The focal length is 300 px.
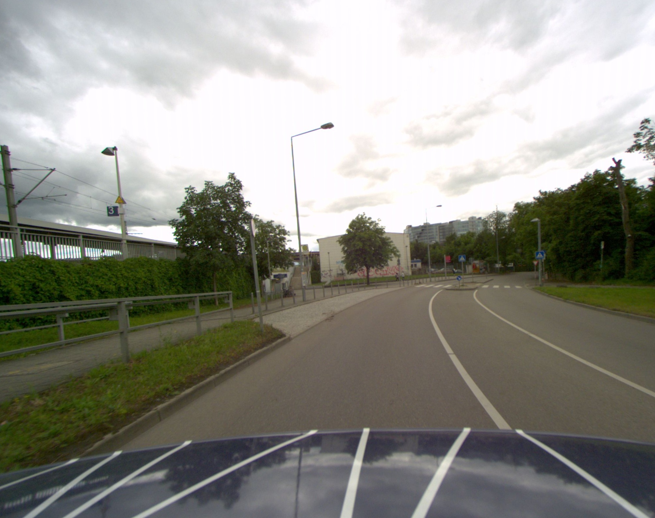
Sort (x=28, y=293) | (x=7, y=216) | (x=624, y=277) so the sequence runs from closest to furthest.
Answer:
(x=28, y=293)
(x=624, y=277)
(x=7, y=216)

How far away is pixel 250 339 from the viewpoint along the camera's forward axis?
7149mm

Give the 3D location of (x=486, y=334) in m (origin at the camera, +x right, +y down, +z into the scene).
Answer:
(4.38, 2.05, 7.51)

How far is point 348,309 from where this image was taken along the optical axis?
14.0m

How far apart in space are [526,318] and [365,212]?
121 ft

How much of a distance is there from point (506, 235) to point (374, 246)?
40972mm

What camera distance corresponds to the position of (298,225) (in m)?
18.8

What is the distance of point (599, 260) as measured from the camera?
24228mm

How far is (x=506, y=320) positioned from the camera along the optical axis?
945 centimetres

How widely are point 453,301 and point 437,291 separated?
8901mm

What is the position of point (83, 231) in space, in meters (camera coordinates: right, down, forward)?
(-22.41, -2.38, 31.63)

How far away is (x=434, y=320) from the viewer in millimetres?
10211

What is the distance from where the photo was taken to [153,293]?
55.3 feet

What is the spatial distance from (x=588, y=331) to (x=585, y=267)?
25.9m

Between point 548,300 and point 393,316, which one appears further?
point 548,300

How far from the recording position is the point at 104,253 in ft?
48.8

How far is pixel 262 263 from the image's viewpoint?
3416cm

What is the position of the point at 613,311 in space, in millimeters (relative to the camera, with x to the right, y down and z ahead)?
(10461, 1867, 9410)

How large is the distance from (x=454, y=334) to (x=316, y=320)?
527 cm

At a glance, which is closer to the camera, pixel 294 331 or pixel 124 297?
pixel 294 331

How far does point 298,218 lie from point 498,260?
6074 cm

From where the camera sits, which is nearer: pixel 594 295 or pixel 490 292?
pixel 594 295

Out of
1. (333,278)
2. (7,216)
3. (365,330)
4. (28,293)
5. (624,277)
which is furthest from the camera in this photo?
(333,278)
